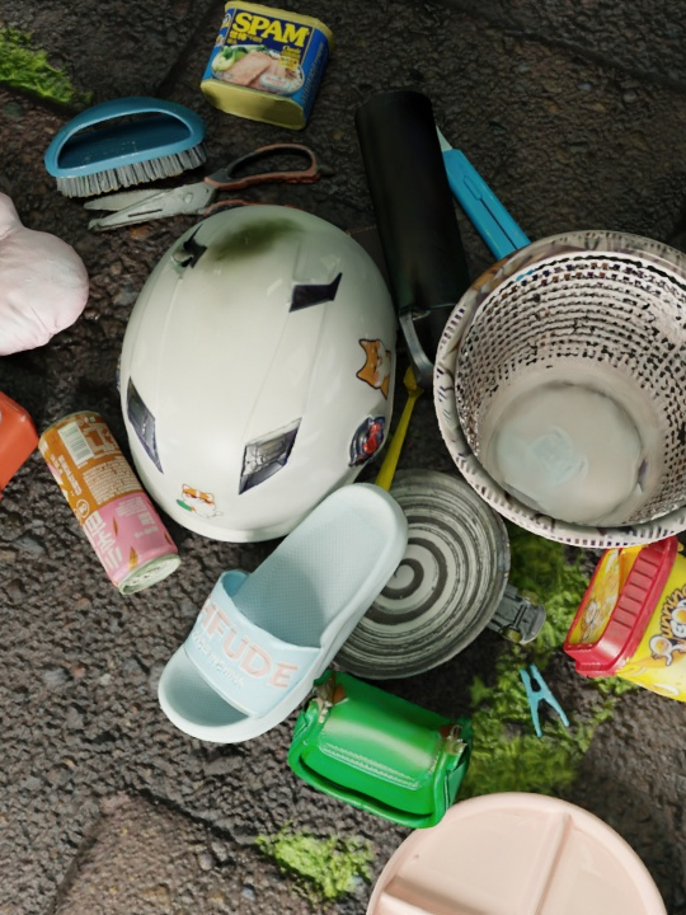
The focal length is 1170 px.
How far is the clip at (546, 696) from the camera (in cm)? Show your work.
Opposite edges: (523, 668), (541, 736)
Actual size parallel to the image plane ≈ 5.6 cm
Size in the image = √((541 - 523)² + (736 - 668)²) = 70 px
Distance from the camera = focal length · actual size / size in the image = 1170 · 5.6 / 70 = 93.6 cm
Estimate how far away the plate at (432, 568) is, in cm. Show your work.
Opposite edges: (450, 475), (383, 680)
Actual size parallel to the image plane ≈ 17.1 cm
Size in the image = √((450 - 383)² + (680 - 475)²) = 216 px
Distance from the camera = focal length · actual size / size in the image = 1170 · 17.1 / 216 = 92.6 cm
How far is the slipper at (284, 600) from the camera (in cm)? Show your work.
Opposite edges: (370, 484), (193, 736)
Actual size parallel to the image plane ≈ 23.5 cm
Size in the image = √((370 - 193)² + (736 - 484)²) = 308 px
Distance from the camera = focal length · actual size / size in the image = 1170 · 23.5 / 308 = 89.3 cm
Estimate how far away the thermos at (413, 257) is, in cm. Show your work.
Opposite edges: (364, 101), (428, 387)
Actual size parallel to the image plane ≈ 24.1 cm
Size in the image = √((428 - 364)² + (387 - 101)²) = 293 px
Distance from the camera = focal length · actual size / size in the image = 1170 · 24.1 / 293 = 96.2 cm
